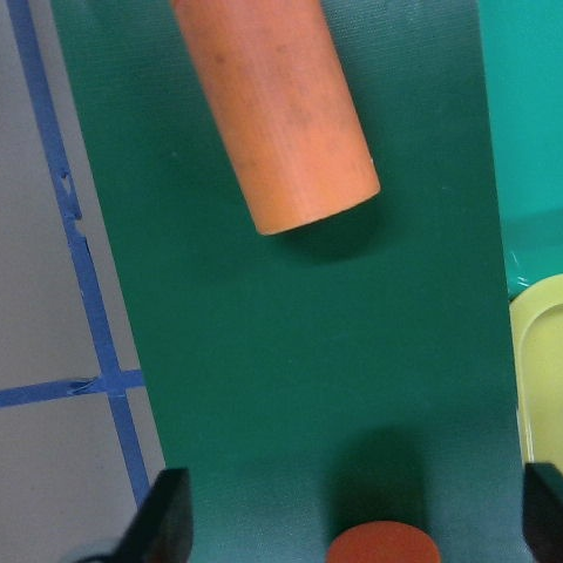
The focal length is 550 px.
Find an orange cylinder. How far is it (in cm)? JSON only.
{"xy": [265, 59], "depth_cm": 16.0}
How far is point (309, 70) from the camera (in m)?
0.164
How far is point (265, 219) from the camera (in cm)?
17.8
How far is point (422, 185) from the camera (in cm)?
20.8
